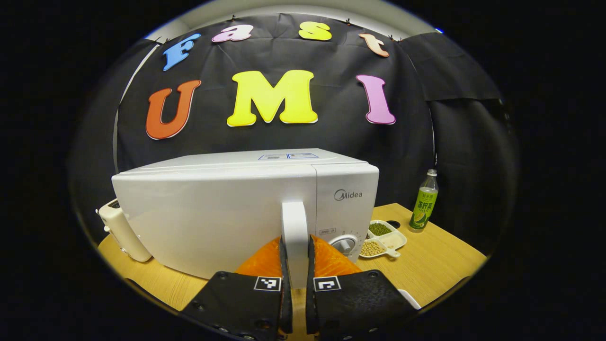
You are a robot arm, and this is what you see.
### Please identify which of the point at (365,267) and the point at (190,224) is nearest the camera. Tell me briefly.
The point at (190,224), it seems.

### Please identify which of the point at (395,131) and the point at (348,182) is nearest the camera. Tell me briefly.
The point at (348,182), it seems.

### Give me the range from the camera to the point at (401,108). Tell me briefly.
It's about 22.2 inches away.

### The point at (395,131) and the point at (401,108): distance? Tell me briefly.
Close to 6.2 inches.

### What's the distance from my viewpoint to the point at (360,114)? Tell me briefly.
Roughly 23.5 inches.

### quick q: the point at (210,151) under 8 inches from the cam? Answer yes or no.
No

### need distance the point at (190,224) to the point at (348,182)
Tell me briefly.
Best guess: 7.3 inches.

